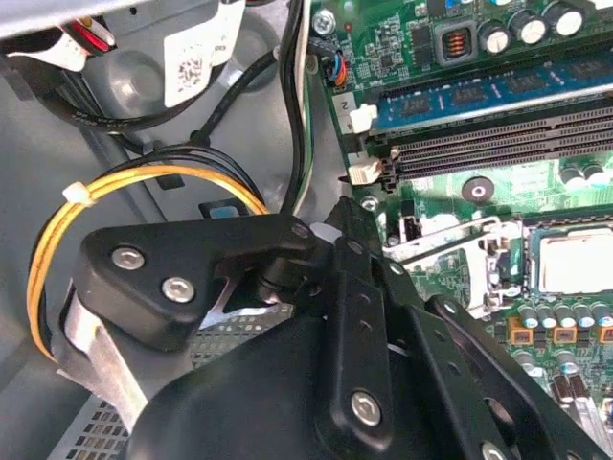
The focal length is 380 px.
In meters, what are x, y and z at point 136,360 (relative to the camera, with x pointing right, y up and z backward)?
(-0.030, -0.024, -0.067)

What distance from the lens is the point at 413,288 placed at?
0.120 m

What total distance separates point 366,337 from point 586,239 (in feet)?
0.409

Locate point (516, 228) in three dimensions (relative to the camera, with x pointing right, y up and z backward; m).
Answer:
(0.088, -0.001, -0.156)

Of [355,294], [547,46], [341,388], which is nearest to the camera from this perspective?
[341,388]

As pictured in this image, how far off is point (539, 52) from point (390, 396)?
0.110 meters

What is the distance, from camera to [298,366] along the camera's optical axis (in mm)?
73

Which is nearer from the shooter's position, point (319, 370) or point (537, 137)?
point (319, 370)

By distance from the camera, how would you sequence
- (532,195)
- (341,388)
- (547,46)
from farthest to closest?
(532,195) > (547,46) > (341,388)

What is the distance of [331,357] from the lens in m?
0.072

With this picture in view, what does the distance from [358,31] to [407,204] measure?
71 millimetres

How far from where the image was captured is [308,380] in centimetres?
7.1

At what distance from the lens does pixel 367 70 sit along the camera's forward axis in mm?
128

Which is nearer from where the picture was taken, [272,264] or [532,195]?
[272,264]

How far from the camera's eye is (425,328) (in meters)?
0.092

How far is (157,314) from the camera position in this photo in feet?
0.224

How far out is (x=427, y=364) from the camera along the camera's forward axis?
0.265ft

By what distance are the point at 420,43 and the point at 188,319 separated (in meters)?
0.107

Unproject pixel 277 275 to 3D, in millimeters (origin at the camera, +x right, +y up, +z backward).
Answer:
(-8, -14, -113)

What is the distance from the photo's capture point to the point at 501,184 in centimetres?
14.6

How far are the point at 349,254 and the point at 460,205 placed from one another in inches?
2.70

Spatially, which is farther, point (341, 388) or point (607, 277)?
point (607, 277)
